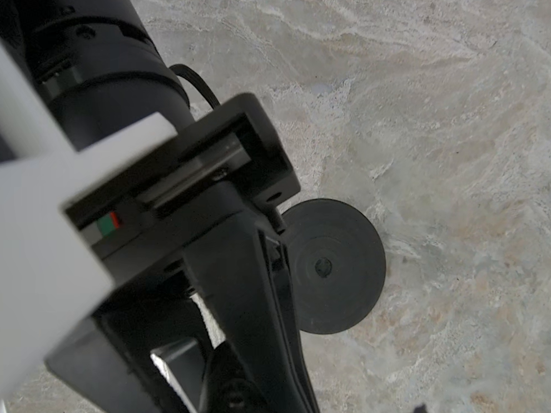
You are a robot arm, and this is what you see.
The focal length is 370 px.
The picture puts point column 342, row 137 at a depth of 34.7 centimeters.
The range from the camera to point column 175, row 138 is 10.4 centimeters.
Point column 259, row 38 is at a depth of 35.4 centimeters.
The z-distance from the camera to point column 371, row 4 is 34.9 centimeters.
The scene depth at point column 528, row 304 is 33.0 centimeters.
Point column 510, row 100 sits 33.8 centimeters from the camera.
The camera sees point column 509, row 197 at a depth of 33.5 centimeters.
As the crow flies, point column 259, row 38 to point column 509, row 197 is 27.1 centimeters.
